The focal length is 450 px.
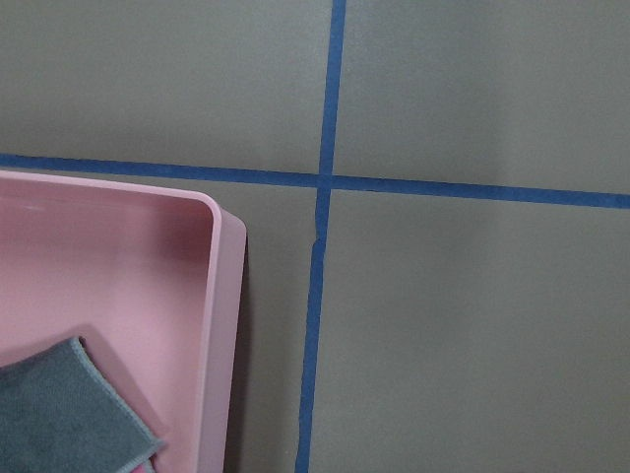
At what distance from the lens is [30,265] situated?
352 mm

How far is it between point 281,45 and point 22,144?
0.216 meters

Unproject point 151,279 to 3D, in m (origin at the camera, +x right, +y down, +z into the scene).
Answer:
(-0.125, 0.034, 0.346)

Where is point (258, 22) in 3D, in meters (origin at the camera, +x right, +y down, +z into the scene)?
(-0.043, -0.159, 0.340)

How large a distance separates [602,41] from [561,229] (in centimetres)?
13.7

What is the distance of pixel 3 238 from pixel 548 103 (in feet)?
1.387

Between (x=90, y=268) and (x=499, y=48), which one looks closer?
(x=499, y=48)

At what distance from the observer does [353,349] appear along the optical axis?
337 mm

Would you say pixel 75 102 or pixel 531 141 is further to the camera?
pixel 75 102

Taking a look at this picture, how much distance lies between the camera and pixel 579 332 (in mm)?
326

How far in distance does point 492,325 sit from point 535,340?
0.106 feet

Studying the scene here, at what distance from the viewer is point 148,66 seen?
1.138 ft

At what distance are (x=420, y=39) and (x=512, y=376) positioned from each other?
0.832 ft

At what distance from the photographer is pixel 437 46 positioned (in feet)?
1.087

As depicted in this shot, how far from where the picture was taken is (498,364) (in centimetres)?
33.0

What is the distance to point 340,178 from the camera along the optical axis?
33.7cm

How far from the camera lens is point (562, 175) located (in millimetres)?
326

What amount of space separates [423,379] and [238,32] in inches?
11.51

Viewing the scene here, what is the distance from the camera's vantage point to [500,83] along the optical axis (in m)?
0.328

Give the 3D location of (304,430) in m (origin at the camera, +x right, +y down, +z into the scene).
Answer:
(-0.009, 0.146, 0.340)

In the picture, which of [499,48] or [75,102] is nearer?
[499,48]
